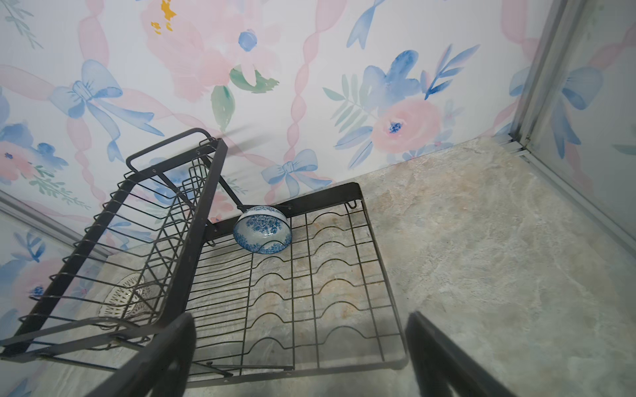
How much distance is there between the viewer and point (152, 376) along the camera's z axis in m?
0.062

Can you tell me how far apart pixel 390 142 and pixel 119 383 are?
542 mm

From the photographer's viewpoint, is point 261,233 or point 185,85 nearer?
point 185,85

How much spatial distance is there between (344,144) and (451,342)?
0.466 metres

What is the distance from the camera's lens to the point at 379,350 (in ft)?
1.055

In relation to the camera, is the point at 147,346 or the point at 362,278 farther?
the point at 362,278

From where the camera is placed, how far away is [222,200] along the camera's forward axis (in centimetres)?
61.0

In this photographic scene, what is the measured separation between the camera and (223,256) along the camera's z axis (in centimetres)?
54.4

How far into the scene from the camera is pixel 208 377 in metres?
0.376

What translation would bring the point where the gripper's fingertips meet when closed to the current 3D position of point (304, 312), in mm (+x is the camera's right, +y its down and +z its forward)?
(7, 136, 296)

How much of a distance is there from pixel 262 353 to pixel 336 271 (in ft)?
0.590

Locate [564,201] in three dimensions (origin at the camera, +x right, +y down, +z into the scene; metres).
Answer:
(0.422, 0.003, 0.355)

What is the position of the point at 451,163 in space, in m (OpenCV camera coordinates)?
(0.322, -0.071, 0.476)

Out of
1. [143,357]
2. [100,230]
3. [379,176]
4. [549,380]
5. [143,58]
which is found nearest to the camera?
[143,357]

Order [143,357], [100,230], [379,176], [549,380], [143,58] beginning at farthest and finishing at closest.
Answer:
[379,176], [143,58], [100,230], [549,380], [143,357]

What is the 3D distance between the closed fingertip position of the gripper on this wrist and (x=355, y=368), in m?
0.294

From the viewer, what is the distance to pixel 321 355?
0.342 metres

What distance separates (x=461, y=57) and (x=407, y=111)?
0.372 feet

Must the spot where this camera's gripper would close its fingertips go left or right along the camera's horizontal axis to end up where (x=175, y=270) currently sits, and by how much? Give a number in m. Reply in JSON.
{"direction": "left", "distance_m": 0.115}

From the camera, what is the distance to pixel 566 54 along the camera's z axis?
0.367m

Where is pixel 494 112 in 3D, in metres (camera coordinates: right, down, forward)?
(0.407, -0.170, 0.466)

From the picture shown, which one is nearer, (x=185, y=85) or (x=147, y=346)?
(x=147, y=346)

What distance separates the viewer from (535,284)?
306 millimetres

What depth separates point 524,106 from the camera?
442 mm

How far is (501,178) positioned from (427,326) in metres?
0.478

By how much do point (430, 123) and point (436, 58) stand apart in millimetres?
124

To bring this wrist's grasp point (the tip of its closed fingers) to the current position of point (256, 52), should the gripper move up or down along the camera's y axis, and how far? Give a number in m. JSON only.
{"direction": "up", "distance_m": 0.288}
